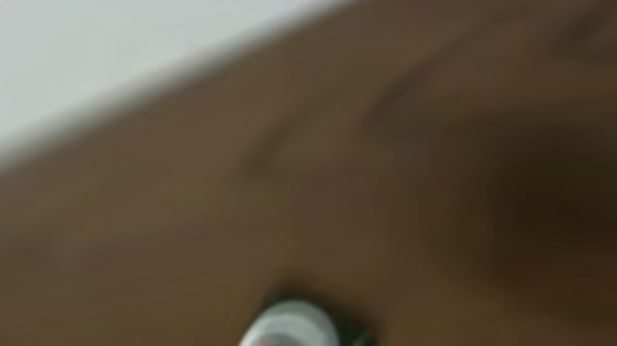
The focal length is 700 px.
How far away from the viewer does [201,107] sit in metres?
0.494

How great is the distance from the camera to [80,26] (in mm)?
463

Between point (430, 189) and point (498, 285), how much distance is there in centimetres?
6.8

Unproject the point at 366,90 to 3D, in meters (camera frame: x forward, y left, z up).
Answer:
(0.427, -0.036, 0.050)

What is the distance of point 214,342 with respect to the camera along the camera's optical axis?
1.319 ft

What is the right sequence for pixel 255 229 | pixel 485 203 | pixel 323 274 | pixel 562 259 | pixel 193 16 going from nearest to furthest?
pixel 562 259, pixel 485 203, pixel 323 274, pixel 255 229, pixel 193 16

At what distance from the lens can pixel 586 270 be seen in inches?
12.41

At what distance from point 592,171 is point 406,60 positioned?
13.7 centimetres

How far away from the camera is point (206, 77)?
50.5 centimetres

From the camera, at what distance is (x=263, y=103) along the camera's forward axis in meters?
0.466

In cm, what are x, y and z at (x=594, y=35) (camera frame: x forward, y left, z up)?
(36.6, -15.6, 7.5)

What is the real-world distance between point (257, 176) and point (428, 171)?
114 mm

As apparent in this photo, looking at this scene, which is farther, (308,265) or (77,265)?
(77,265)

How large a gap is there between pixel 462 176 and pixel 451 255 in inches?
1.77

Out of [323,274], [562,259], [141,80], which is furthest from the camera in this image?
[141,80]

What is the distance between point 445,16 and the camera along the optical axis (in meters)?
0.423

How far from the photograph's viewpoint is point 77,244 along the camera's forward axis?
495 millimetres

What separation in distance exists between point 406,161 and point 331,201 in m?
0.050

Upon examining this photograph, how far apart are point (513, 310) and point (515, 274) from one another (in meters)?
0.018

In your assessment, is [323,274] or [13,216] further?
[13,216]

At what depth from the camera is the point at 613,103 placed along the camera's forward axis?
1.128ft

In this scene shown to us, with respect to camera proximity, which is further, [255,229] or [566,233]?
[255,229]

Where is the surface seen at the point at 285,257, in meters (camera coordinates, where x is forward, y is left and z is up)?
(0.404, 0.013, -0.049)
